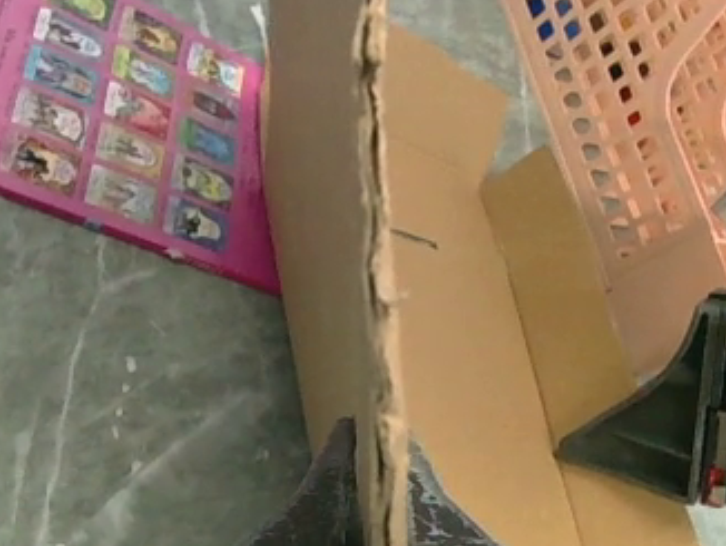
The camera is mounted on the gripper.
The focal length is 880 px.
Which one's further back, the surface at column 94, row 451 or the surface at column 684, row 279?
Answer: the surface at column 684, row 279
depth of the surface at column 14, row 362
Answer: 33.3 centimetres
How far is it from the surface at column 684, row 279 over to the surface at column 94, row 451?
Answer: 39.5 centimetres
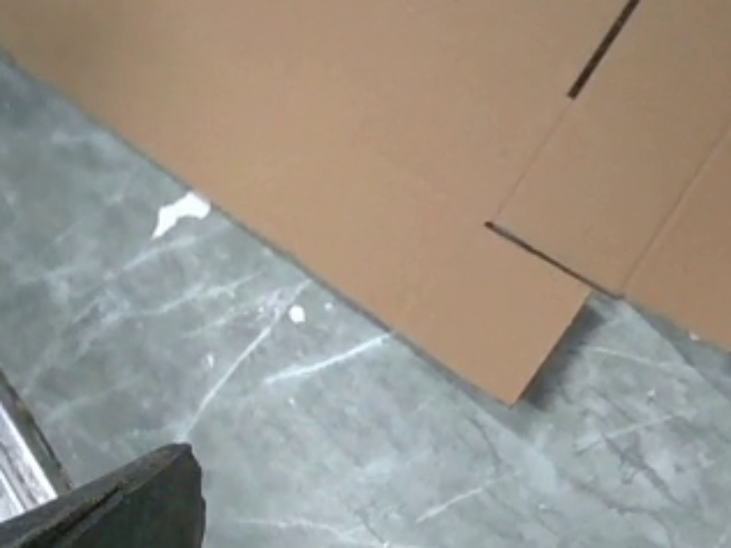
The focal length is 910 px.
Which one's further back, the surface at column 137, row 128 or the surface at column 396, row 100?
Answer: the surface at column 137, row 128
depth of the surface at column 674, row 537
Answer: 31.6 centimetres
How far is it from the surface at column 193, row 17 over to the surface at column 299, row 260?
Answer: 14.4 centimetres
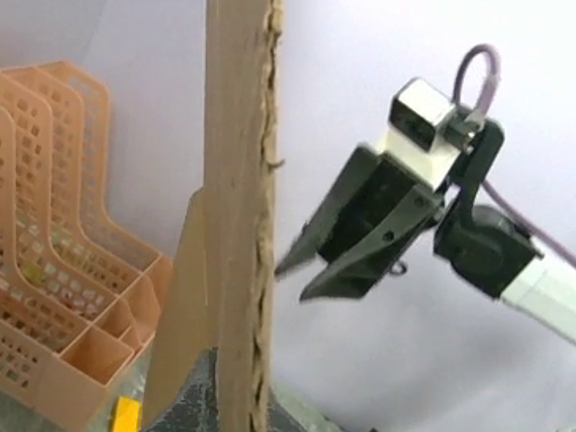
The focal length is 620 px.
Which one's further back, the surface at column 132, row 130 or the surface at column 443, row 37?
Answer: the surface at column 132, row 130
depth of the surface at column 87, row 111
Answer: 89.3 centimetres
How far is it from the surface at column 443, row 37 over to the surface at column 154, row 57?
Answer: 41.5 centimetres
